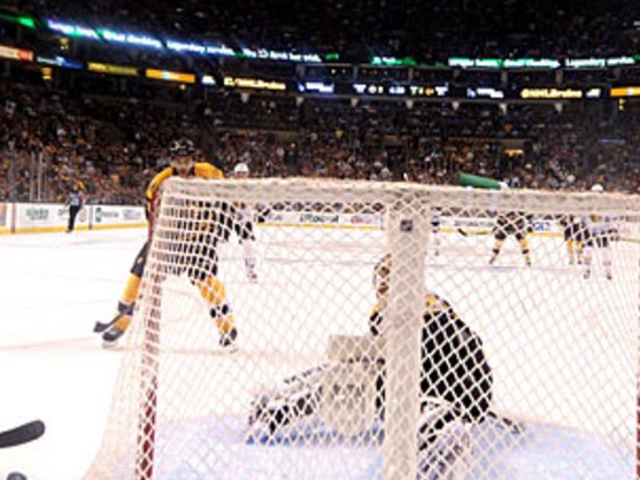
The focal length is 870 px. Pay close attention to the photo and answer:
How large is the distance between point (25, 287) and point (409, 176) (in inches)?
1048

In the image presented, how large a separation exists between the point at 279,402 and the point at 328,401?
0.36m

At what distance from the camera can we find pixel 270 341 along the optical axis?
6.41ft

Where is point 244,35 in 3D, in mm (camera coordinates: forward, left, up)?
(33365, 2961, 7947)

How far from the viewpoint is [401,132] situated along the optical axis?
3606 cm

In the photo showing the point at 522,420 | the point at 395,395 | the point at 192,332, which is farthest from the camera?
the point at 522,420

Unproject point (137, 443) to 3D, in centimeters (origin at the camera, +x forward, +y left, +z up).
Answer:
(200, 43, -48)

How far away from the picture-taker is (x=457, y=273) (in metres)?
1.94

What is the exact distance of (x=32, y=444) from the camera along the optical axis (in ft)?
8.97

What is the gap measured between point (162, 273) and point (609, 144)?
114ft

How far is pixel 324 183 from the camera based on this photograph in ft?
5.50

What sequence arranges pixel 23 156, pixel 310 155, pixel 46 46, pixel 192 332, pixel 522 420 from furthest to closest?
pixel 310 155 > pixel 46 46 > pixel 23 156 > pixel 522 420 > pixel 192 332

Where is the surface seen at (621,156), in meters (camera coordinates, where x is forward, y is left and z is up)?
(34.00, -11.01, 3.11)

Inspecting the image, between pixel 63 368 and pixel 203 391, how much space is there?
7.57ft

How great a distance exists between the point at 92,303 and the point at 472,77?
3106cm

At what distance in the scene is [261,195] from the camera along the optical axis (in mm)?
1736

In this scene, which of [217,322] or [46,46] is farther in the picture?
[46,46]

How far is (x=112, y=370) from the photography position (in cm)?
417

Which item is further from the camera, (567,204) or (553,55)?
(553,55)

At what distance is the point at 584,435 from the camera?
295 centimetres

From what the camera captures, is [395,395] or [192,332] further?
[192,332]

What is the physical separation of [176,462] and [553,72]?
117ft

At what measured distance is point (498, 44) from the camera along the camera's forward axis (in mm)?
35140
